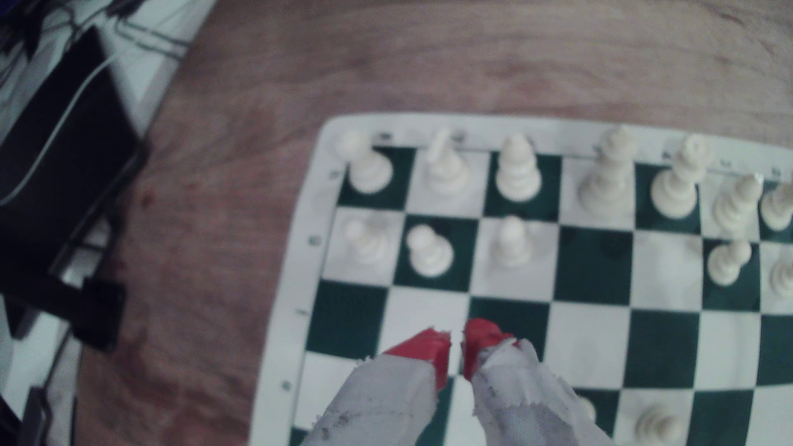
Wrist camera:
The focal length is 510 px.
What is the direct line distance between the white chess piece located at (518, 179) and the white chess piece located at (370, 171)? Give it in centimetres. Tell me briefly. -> Around 7.3 cm, point to point.
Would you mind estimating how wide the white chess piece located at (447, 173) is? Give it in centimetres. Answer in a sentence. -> It measures about 1.9 cm.
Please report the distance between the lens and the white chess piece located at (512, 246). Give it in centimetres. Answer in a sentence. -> The depth is 21.6 cm.
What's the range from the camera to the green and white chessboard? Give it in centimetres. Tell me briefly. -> 21.2 cm.
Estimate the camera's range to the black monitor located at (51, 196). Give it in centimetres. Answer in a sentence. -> Its depth is about 31.8 cm.
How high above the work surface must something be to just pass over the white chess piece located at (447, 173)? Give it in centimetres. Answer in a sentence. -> Its top is 2.3 cm up.
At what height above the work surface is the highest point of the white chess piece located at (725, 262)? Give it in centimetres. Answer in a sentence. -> It reaches 2.8 cm.
